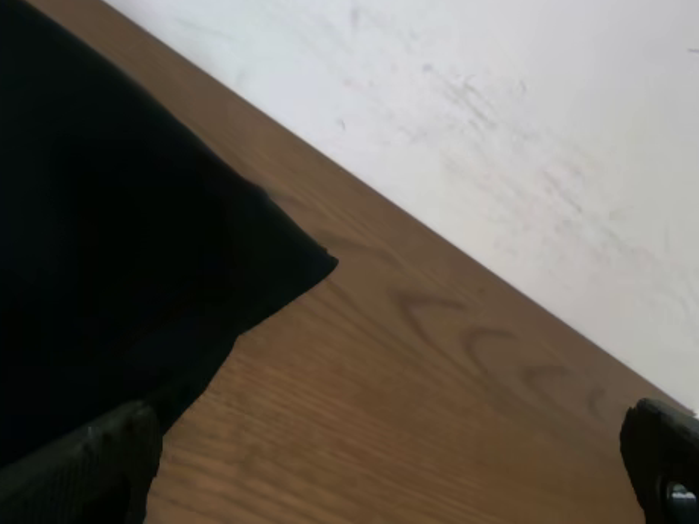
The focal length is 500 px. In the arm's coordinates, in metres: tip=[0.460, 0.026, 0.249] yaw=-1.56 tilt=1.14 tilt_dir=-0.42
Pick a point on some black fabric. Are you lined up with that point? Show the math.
Black fabric: pixel (102, 252)
Spot straight below the gripper: (69, 486)
Offset right in the picture ~ -0.032 m, ignoring height (the point only appears right of the landing spot because of the viewpoint)
Offset up in the picture ~ 0.099 m
Picture right, in the arm's axes = (cos(yaw), sin(yaw)) = (cos(-1.56), sin(-1.56)) = (0.011, -1.000)
Picture up, in the arm's axes = (-sin(yaw), cos(yaw)) = (1.000, 0.011)
Move = offset right * picture right + offset up * picture up = -0.032 * (0.011, -1.000) + 0.099 * (1.000, 0.011) = (0.099, 0.033) m
Goal = tip + move = (0.460, 0.026) + (0.099, 0.033) = (0.559, 0.059) m
Length of the move = sqrt(0.099**2 + 0.033**2) = 0.104 m
Lined up (within 0.02 m)? 0.104 >= 0.02, so no
